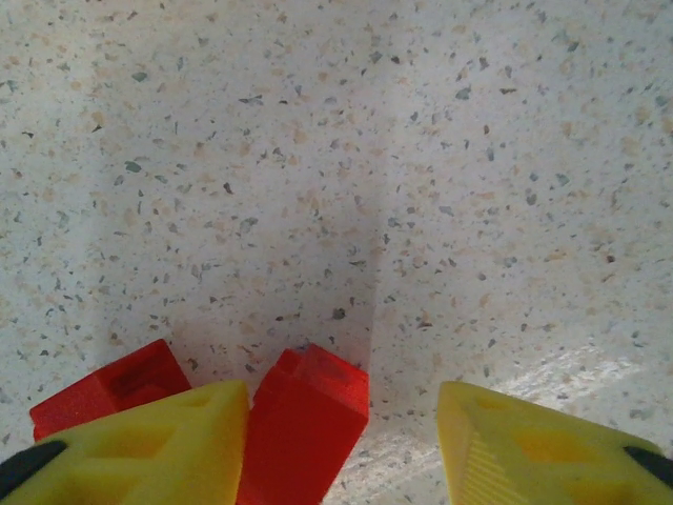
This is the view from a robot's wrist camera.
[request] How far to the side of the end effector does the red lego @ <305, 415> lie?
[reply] 0.8 cm to the left
